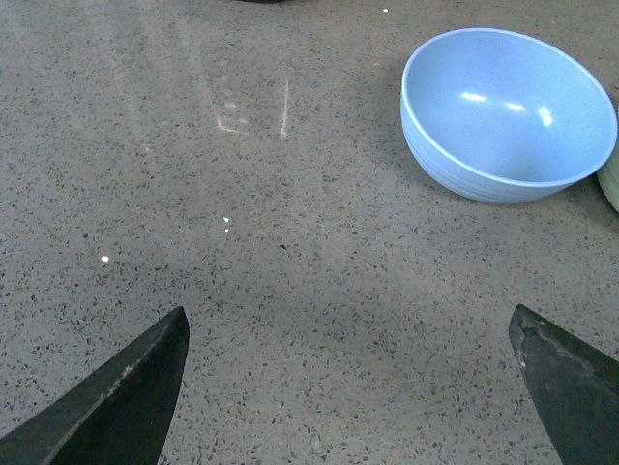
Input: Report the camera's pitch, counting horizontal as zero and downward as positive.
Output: 61°
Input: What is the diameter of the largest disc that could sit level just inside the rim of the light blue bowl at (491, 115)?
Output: 12.9 centimeters
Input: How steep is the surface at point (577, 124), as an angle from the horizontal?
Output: 66°
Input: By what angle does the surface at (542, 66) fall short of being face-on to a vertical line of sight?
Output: 59°
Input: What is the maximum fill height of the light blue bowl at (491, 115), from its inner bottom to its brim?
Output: 5.1 centimeters
